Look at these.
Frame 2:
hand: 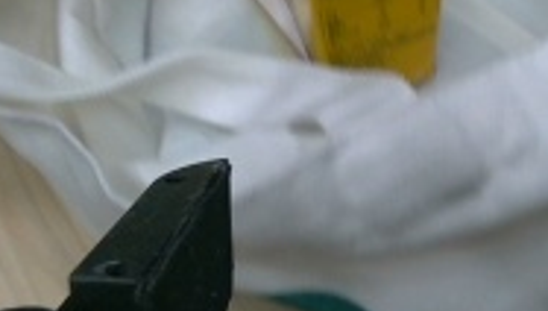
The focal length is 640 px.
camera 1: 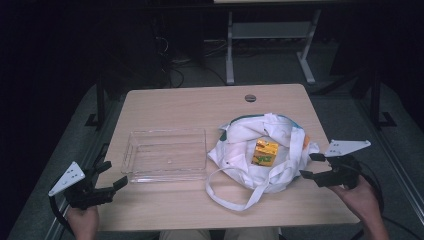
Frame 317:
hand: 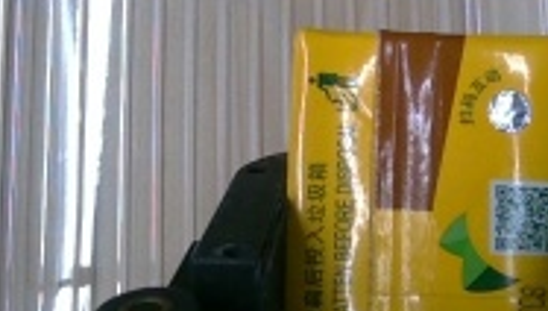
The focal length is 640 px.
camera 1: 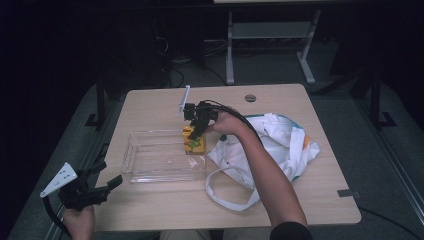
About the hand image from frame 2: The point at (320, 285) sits 16 cm from the camera.
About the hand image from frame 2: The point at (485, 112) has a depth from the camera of 14 cm.
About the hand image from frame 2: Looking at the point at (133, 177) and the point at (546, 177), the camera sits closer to the point at (546, 177).
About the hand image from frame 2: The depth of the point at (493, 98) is 14 cm.
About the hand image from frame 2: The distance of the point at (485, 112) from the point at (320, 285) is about 6 cm.
